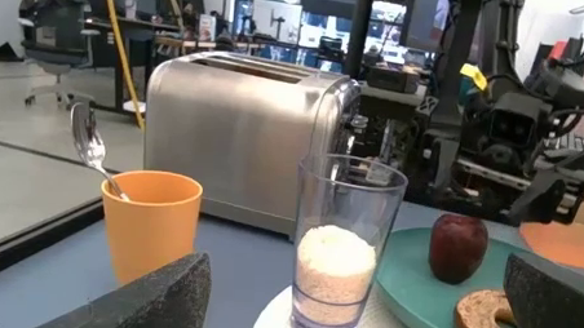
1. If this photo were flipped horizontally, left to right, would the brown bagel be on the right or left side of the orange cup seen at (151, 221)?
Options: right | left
left
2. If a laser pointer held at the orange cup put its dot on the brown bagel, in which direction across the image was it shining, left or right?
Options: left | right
right
